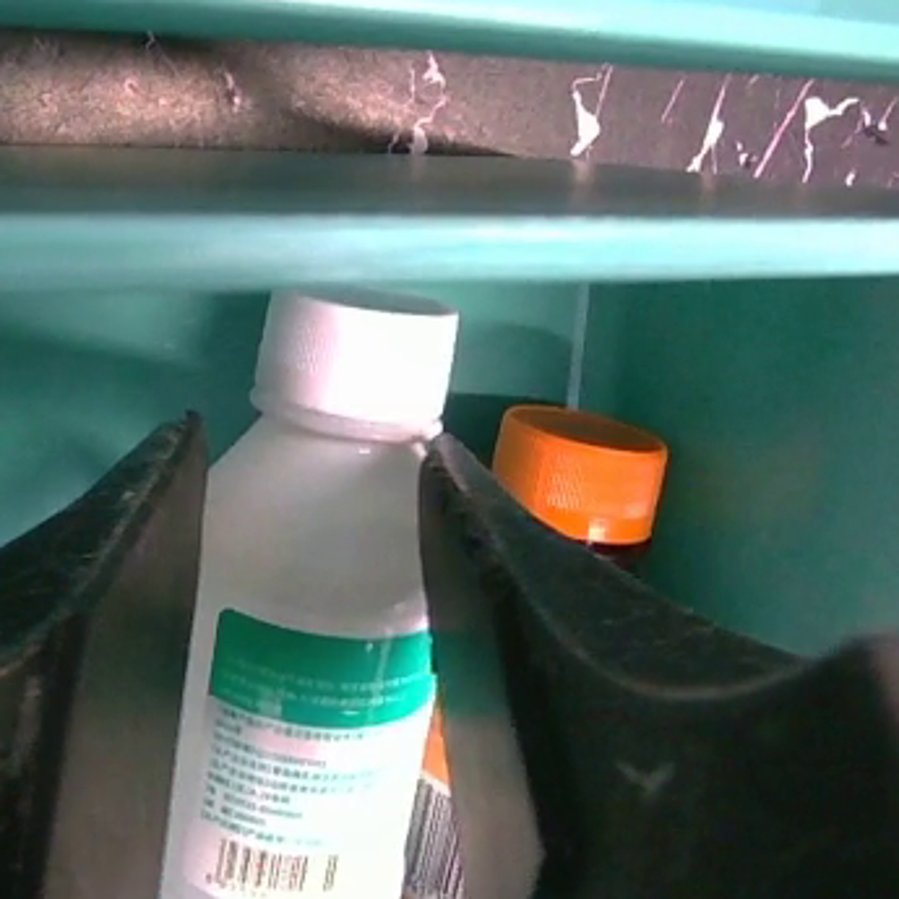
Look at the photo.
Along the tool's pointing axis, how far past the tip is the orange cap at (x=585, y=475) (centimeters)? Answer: Roughly 0.6 cm
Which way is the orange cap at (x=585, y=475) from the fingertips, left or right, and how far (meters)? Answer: 0.044 m right
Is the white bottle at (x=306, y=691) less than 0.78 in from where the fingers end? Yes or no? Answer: No
